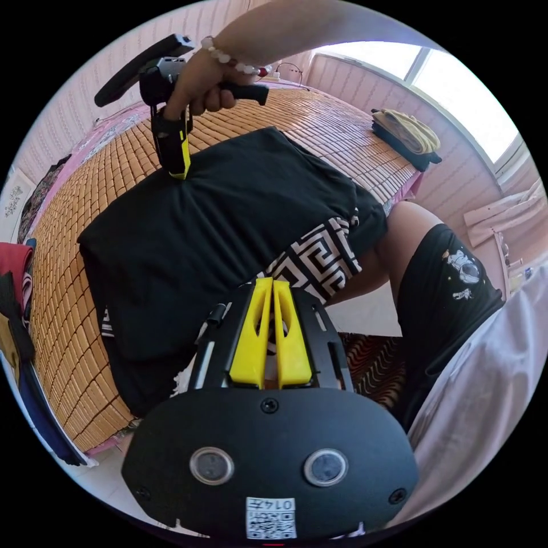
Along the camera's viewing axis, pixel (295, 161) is 24.6 cm out.
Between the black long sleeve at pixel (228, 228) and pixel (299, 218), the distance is 9.5 cm.
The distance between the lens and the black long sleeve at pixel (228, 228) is 18.8 cm.
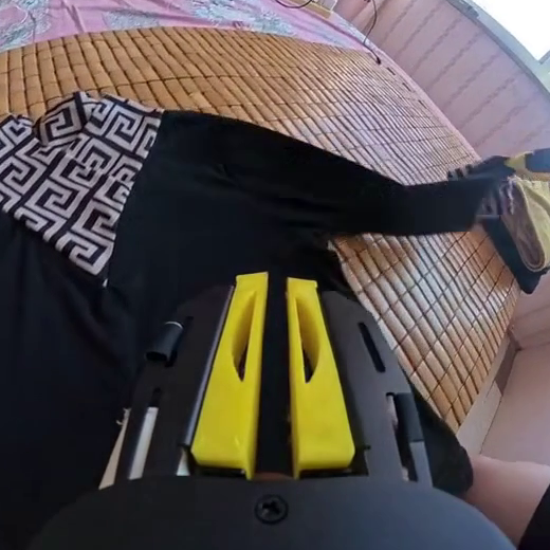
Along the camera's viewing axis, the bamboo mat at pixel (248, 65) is 46.6 cm out.
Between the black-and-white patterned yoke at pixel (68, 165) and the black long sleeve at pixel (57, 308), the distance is 15.2 cm.
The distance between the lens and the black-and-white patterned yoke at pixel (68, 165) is 25.2 cm.
